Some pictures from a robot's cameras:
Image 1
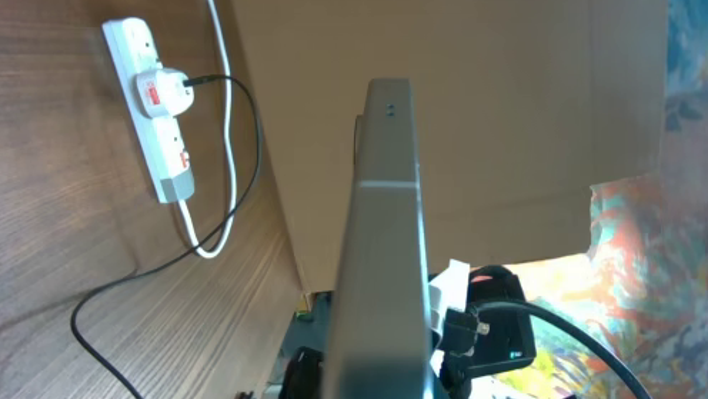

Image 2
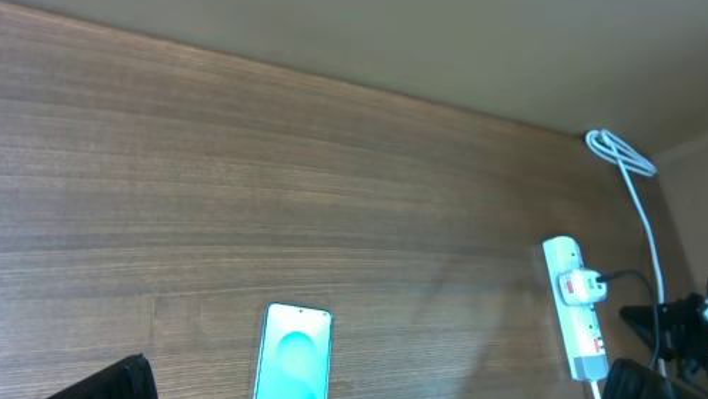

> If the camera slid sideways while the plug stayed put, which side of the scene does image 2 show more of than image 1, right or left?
Left.
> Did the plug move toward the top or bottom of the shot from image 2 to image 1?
Top.
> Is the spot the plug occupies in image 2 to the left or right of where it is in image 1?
Right.
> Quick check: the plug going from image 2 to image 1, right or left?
Left.
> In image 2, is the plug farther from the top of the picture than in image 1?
Yes.
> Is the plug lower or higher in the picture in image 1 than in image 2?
Higher.
